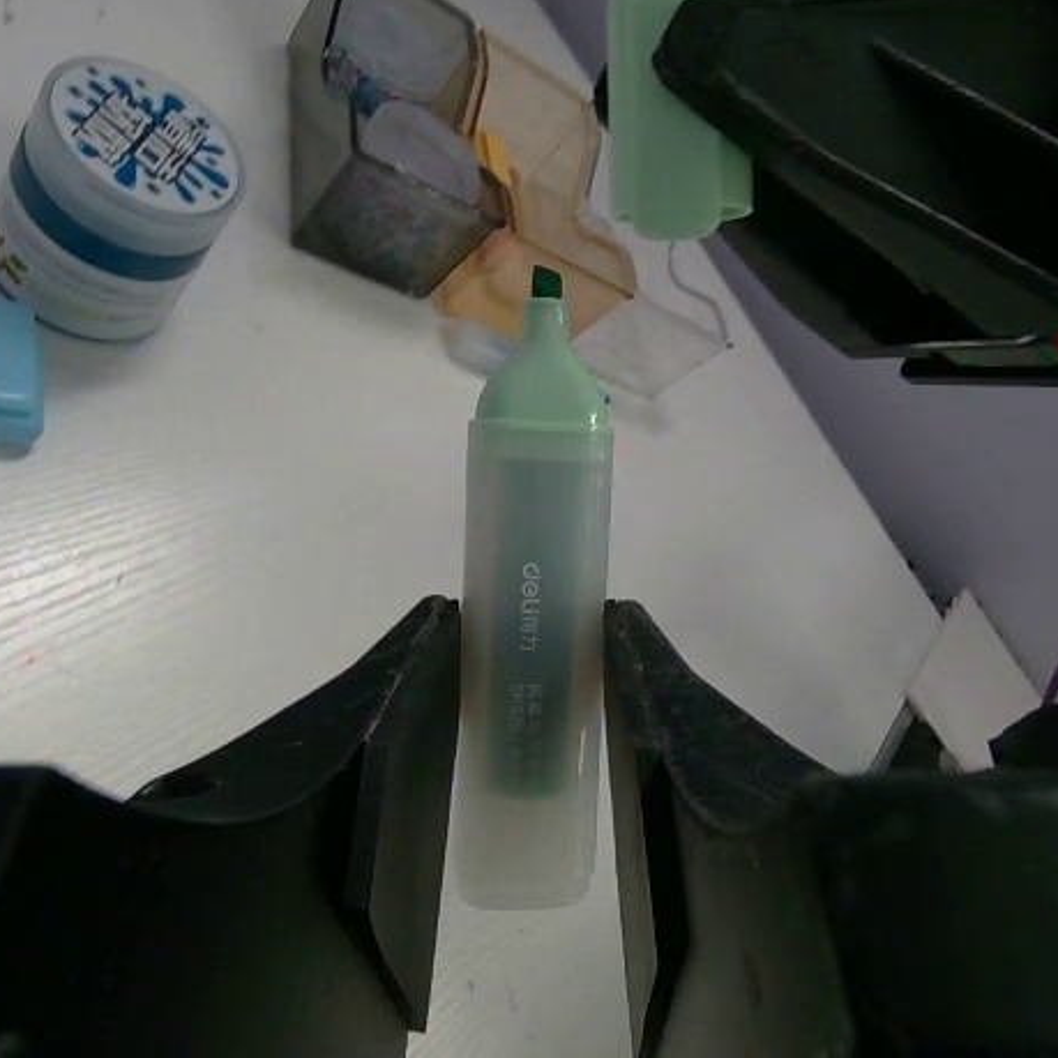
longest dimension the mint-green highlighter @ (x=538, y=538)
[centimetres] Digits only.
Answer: 10.4
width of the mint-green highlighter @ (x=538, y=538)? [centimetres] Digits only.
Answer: 2.2
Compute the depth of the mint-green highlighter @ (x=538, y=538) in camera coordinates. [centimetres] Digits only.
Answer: 13.8
